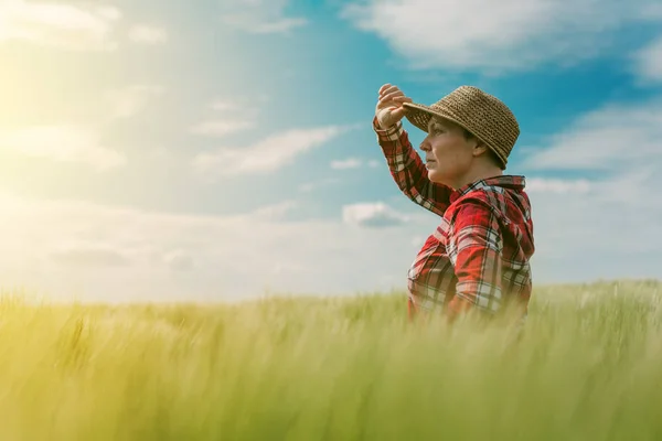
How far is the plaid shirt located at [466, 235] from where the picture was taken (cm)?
Around 241.7 cm.
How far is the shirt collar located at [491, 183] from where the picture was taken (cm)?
Around 263.4 cm.
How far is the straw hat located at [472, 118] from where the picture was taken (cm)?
Around 266.8 cm.
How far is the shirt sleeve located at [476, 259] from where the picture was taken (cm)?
Around 237.0 cm.
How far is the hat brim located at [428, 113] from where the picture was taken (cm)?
Around 274.4 cm.
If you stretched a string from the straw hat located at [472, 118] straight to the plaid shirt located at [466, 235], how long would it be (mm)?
Somewhere around 391 mm.
